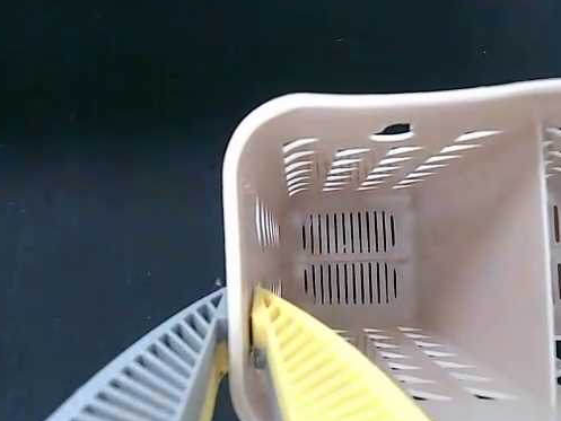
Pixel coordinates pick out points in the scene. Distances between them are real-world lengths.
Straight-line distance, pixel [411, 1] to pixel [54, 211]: 20.7 centimetres.
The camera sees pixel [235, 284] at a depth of 11.8 centimetres.
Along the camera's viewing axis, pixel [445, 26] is 26.5 centimetres out.
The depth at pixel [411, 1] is 26.6 centimetres.
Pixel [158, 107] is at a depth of 25.7 centimetres.
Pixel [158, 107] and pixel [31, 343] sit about 12.8 centimetres from each other.
